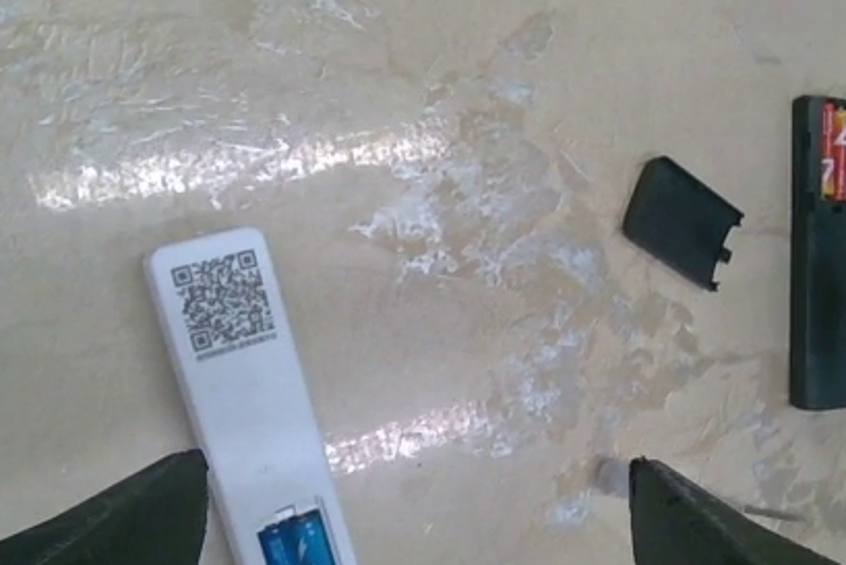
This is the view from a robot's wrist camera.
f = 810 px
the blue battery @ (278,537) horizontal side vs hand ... Left.
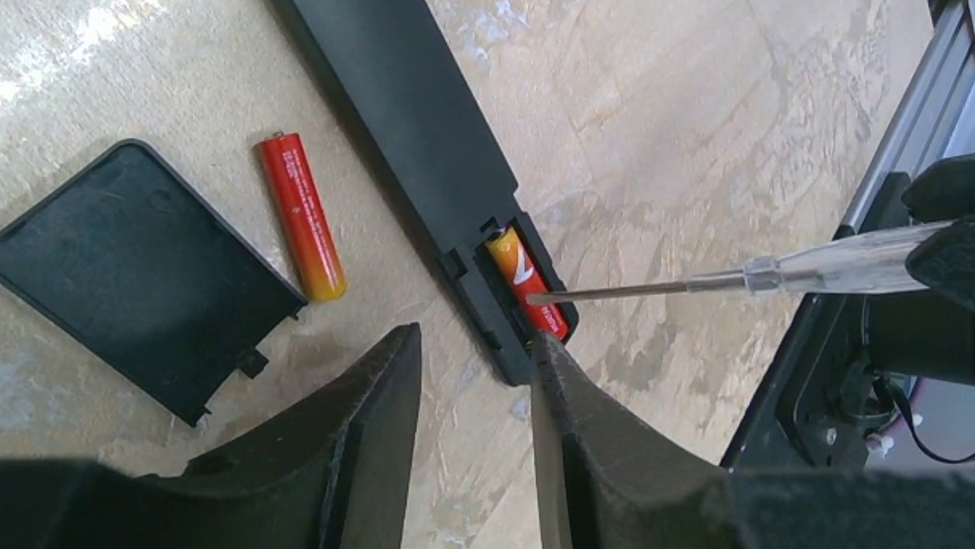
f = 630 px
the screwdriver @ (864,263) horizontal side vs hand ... Right.
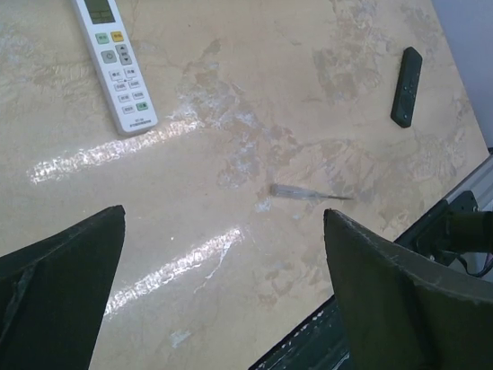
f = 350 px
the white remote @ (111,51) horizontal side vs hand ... Left.
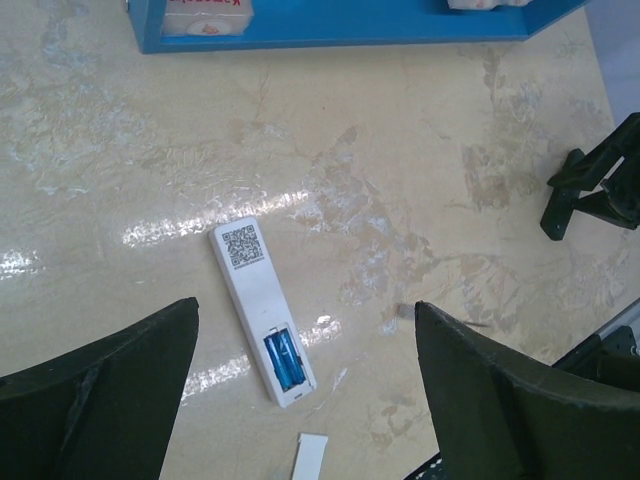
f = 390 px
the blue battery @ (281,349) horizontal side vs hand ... Left.
